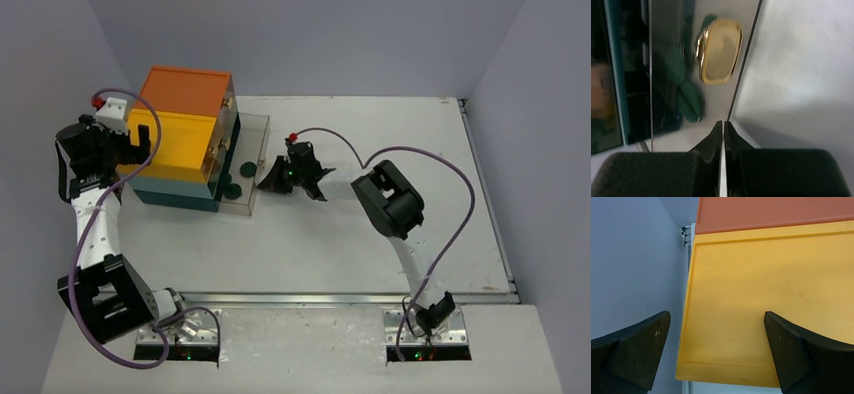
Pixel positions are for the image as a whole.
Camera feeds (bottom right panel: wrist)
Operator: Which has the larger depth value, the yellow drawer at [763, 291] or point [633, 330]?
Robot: yellow drawer at [763, 291]
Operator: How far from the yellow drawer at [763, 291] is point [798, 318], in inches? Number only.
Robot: 1.6
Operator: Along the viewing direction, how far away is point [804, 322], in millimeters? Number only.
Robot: 145
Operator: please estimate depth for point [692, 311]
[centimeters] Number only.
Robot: 16.8
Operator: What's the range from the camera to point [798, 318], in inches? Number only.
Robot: 5.8
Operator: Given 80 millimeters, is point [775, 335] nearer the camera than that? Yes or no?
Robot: no
